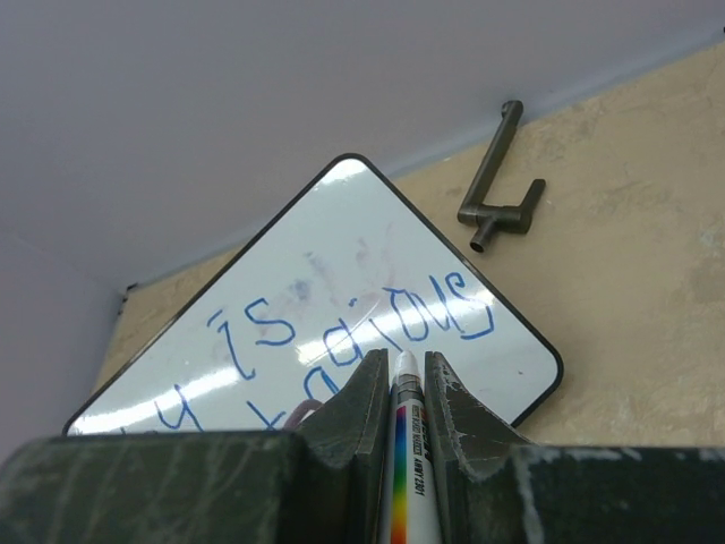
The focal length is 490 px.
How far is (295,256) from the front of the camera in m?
0.496

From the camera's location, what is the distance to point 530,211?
54.7cm

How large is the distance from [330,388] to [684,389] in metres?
0.311

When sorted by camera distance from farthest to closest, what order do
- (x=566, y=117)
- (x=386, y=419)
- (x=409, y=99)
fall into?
1. (x=409, y=99)
2. (x=566, y=117)
3. (x=386, y=419)

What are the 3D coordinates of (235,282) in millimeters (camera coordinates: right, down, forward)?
(-126, 11, 509)

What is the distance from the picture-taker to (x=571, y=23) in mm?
561

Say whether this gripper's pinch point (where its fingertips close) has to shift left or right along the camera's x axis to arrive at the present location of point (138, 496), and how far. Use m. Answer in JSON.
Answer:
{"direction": "left", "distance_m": 0.029}

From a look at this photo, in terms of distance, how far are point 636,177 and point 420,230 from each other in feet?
0.823

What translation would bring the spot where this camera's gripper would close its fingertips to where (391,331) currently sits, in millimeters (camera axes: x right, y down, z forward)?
(14, 28, 314)

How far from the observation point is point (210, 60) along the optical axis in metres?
0.632

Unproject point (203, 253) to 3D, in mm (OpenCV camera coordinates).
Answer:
(-289, -34, 938)

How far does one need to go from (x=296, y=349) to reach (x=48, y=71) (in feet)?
1.624

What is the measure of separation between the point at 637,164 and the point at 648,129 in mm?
51

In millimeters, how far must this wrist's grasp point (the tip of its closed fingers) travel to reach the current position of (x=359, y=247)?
336

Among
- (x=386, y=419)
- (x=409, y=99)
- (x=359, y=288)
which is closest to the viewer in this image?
(x=386, y=419)

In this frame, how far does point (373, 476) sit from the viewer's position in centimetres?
7.7

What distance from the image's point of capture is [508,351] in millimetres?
429

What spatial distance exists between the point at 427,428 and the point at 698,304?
41.1 cm

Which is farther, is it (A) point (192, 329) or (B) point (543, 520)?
(A) point (192, 329)

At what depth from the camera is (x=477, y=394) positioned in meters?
0.432

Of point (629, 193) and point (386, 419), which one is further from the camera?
point (629, 193)

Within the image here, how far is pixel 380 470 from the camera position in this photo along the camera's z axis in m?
0.089

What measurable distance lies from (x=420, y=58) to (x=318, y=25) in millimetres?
128

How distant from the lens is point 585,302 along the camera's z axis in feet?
1.529

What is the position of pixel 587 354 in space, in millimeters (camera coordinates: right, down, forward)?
(210, 77, 439)

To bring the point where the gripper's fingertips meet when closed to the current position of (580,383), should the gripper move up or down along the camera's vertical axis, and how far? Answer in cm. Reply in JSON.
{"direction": "down", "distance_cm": 7.4}

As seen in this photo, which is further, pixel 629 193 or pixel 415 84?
pixel 415 84
